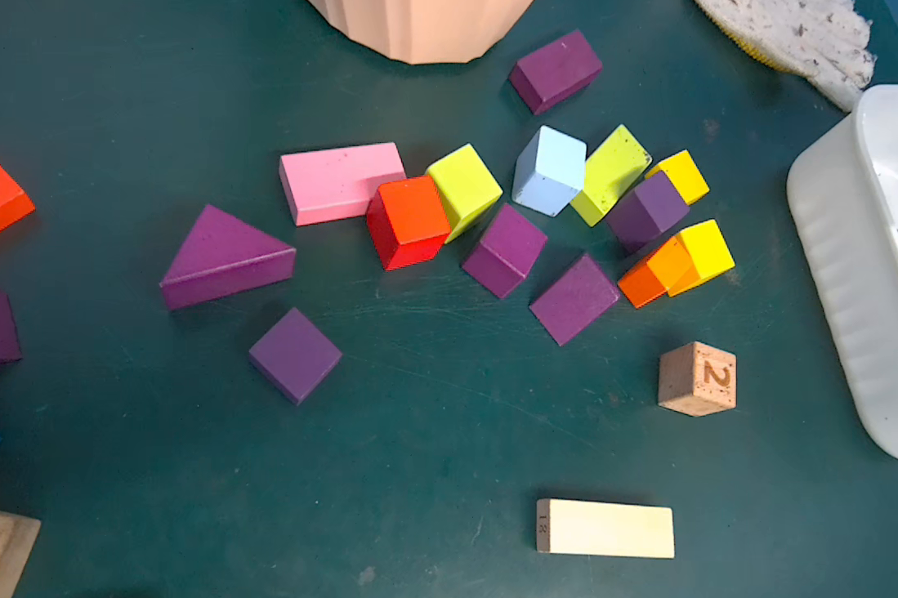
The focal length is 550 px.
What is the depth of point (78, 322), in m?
0.231
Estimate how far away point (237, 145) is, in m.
0.271
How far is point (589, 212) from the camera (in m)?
0.330
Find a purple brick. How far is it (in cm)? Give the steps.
Pixel: (583, 293)
Edge pixels: (544, 326), (604, 274)
Size in the image = √((604 − 544)² + (326 − 274)²) = 79 px
True size ≈ 4.1 cm
Depth = focal length × true size ÷ size in the image = 550 × 4.1 ÷ 79 = 28.5 cm
